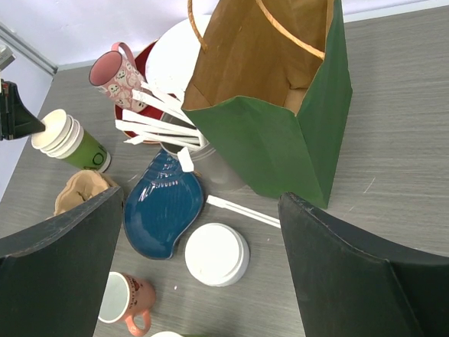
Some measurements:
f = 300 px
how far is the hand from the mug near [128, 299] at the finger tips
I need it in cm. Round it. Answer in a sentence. Right now, the mug near [128, 299] is 34 cm from the gripper tips.
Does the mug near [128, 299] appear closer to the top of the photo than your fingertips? No.
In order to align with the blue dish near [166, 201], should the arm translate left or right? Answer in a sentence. To reach the blue dish, the hand has to go left.
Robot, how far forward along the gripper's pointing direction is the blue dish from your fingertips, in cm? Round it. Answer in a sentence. The forward distance from the fingertips along the approach axis to the blue dish is 21 cm.
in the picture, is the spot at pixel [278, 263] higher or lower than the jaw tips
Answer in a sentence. The spot at pixel [278, 263] is lower in the picture.
